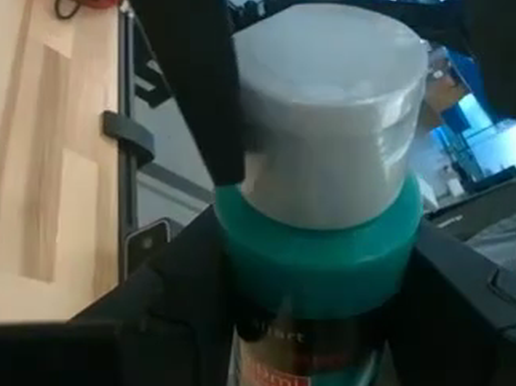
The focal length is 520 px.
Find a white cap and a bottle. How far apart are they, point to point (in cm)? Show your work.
White cap: at (333, 58), depth ≈ 7.1 cm
Bottle: at (321, 211), depth ≈ 7.5 cm
Gap in the image plane ≈ 2.2 cm
Depth gap = 7.5 - 7.1 = 0.4 cm
Total distance = sqrt(gap in the image plane^2 + depth gap^2) = sqrt(2.2^2 + 0.4^2) = 2.2 cm
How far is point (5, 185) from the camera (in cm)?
34.6
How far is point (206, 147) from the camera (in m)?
0.07
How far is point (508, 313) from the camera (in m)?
0.06
